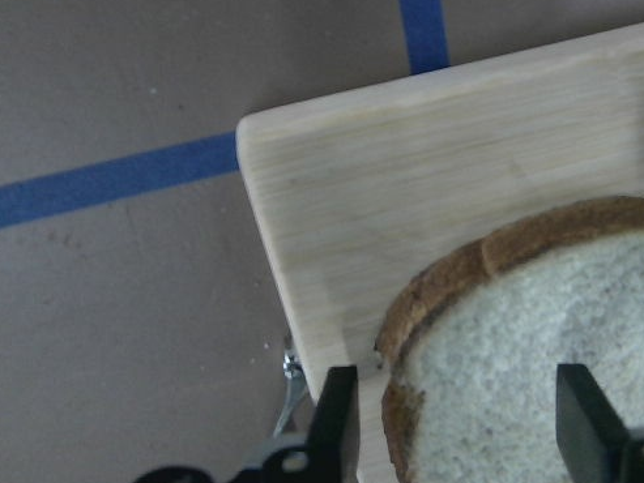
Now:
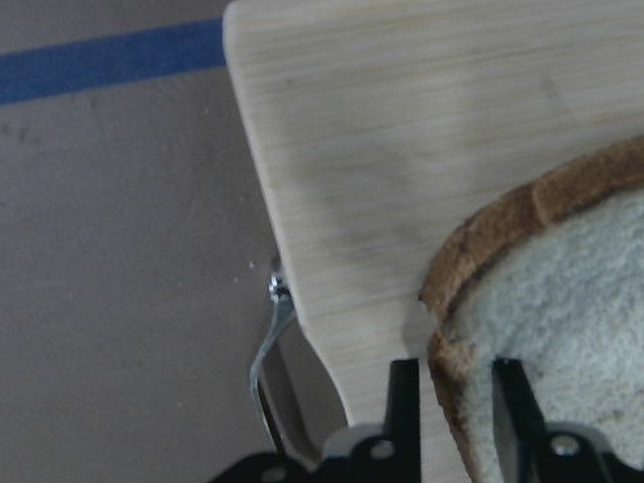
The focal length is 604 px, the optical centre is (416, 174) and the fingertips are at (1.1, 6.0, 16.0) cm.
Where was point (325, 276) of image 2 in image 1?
[333, 350]
